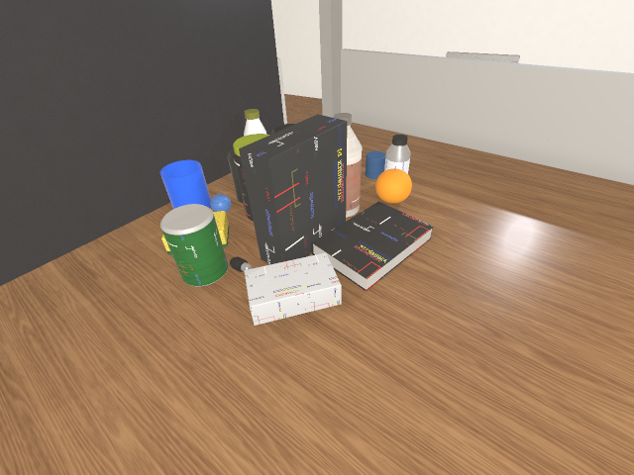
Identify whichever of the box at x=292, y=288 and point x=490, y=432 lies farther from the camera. The box at x=292, y=288.
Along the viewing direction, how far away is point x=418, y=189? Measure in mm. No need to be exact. 715 millimeters.
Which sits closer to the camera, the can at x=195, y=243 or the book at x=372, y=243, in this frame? The can.
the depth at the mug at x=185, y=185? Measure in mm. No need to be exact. 626 millimeters.
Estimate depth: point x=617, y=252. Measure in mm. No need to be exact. 533 millimeters.
